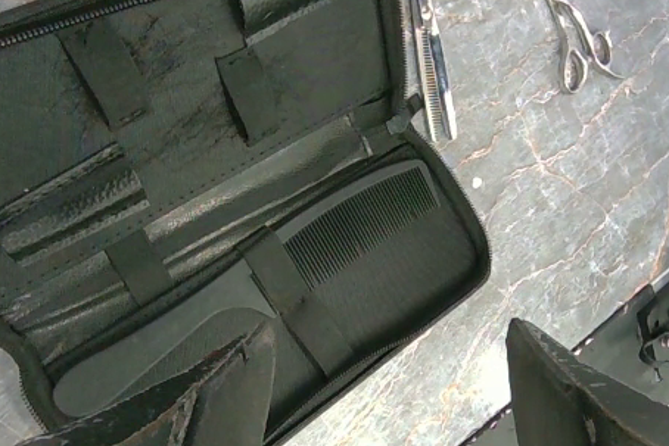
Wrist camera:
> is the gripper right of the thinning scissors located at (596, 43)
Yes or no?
No
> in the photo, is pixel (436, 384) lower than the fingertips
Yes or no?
Yes
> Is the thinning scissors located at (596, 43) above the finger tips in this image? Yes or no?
Yes
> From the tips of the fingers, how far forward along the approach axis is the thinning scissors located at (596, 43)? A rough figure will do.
290 mm
